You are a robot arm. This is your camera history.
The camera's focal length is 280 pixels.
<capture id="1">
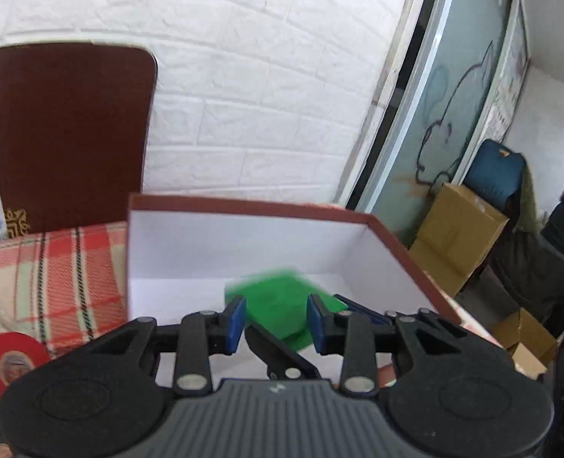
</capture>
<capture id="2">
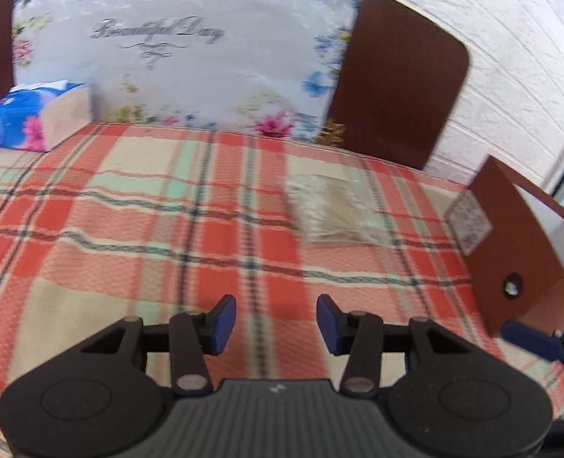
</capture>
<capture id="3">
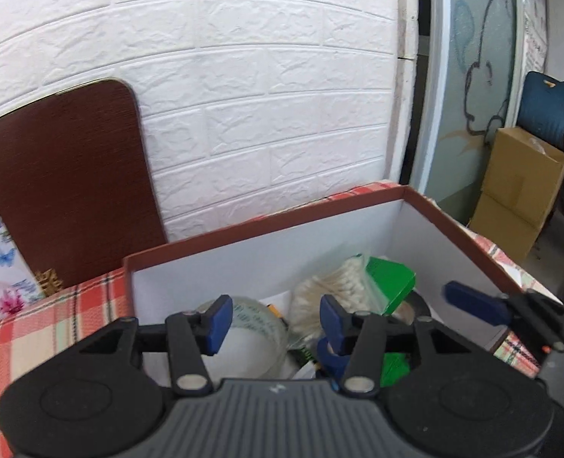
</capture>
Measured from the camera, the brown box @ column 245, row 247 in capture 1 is thirty-one centimetres away.
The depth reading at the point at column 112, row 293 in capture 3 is twenty-nine centimetres.
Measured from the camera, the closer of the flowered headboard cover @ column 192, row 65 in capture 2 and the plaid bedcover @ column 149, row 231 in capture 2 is the plaid bedcover.
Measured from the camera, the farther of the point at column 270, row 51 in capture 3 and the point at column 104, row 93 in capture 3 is the point at column 270, row 51 in capture 3.
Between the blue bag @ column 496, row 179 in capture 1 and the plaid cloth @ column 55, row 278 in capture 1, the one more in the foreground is the plaid cloth.
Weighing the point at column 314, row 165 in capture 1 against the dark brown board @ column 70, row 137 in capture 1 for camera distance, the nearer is the dark brown board @ column 70, row 137 in capture 1.
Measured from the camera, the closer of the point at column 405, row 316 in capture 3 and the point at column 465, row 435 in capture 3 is the point at column 465, row 435 in capture 3.
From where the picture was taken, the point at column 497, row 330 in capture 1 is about one hundred centimetres away.
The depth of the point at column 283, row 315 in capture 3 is twenty-eight centimetres.
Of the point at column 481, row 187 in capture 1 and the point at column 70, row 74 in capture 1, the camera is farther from the point at column 481, row 187 in capture 1.
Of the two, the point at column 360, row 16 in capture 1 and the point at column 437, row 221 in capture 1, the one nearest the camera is the point at column 360, row 16 in capture 1.
